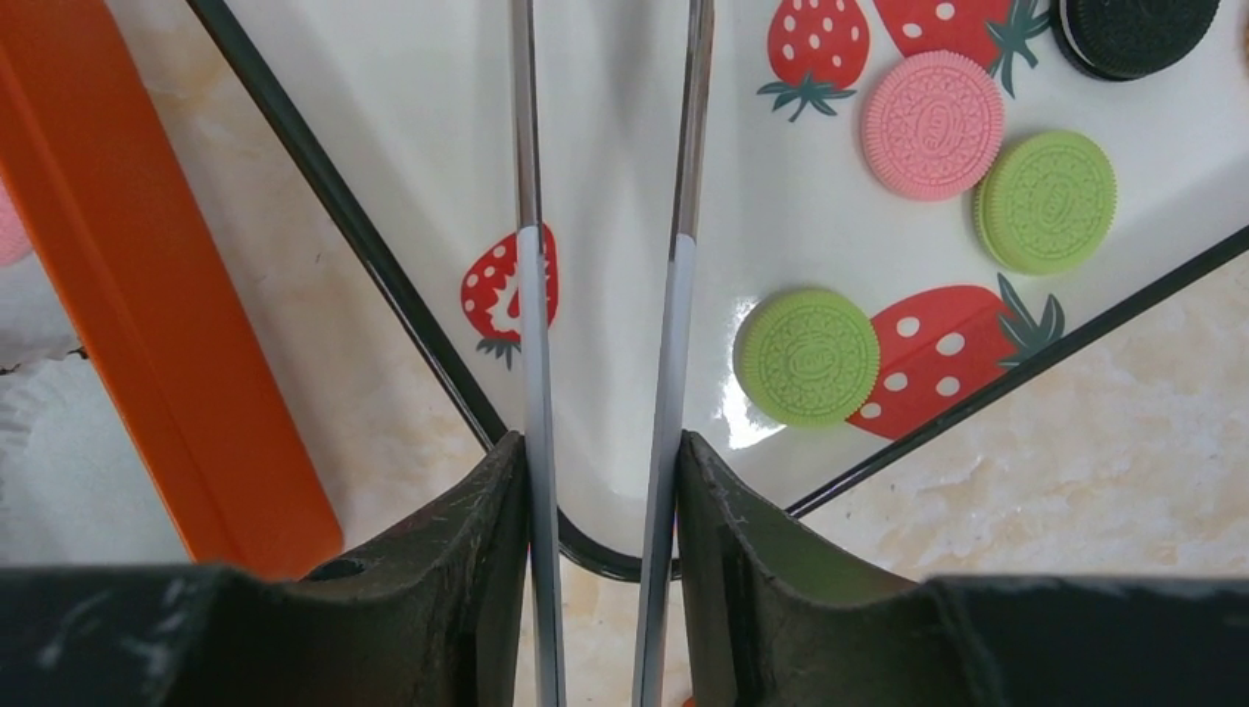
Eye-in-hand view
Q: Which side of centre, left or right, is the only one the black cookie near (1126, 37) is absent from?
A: Left.
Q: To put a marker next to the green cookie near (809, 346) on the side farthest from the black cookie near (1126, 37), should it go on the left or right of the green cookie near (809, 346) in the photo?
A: Left.
